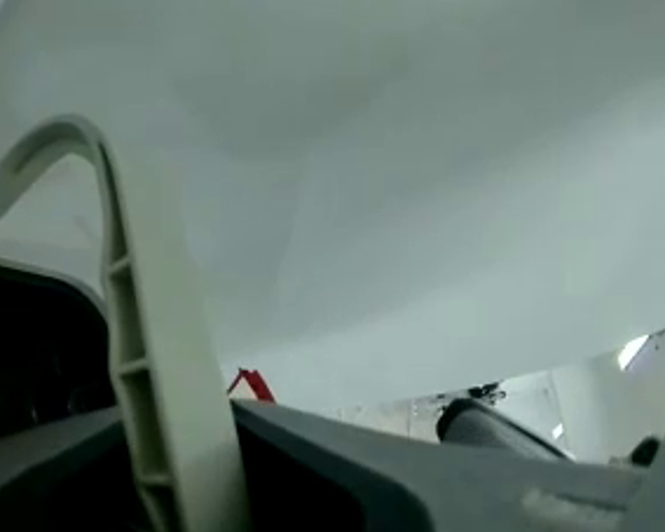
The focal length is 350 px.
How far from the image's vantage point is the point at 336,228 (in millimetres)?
364

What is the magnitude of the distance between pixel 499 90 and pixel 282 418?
10.90 inches

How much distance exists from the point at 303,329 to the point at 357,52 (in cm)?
40.1

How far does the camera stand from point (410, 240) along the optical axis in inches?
15.43

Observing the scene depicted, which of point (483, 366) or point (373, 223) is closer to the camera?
point (373, 223)

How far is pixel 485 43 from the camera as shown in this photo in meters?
0.229

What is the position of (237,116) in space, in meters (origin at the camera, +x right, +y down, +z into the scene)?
(-0.066, -0.113, 0.246)

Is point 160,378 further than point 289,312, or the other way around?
point 289,312

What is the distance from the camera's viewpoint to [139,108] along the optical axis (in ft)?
0.735

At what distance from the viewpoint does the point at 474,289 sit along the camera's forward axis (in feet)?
1.598

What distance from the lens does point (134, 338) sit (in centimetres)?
8.1

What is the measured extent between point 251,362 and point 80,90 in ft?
1.814

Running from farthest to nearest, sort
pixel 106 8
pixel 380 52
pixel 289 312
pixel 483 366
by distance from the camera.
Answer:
pixel 483 366 → pixel 289 312 → pixel 380 52 → pixel 106 8

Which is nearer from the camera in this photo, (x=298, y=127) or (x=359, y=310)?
(x=298, y=127)

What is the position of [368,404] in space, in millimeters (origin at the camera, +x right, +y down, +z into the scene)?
(101, 338, 904)

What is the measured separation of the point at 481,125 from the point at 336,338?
0.383 meters

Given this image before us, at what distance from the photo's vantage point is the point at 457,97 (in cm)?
26.1

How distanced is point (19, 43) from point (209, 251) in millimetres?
278

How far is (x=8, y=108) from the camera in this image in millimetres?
192

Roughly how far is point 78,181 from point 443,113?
13.07 inches

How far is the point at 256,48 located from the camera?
0.207 metres

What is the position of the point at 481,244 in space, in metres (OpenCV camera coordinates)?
(0.164, -0.021, 0.411)

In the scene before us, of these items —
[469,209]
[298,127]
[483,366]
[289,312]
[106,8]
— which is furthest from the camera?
[483,366]
